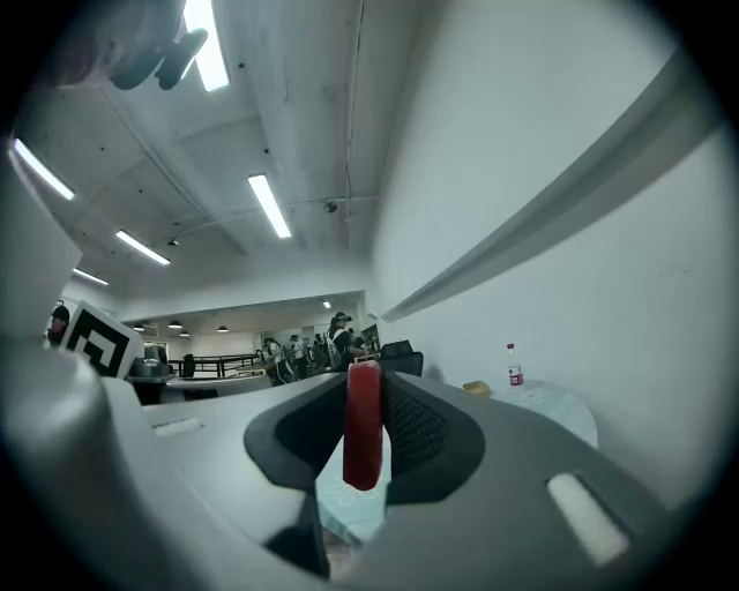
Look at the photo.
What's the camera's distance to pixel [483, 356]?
Roughly 1.03 metres
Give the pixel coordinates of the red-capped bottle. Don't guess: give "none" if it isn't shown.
[513, 367]
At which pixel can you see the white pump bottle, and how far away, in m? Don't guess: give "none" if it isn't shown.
none
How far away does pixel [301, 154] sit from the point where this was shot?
Roughly 1.71 metres
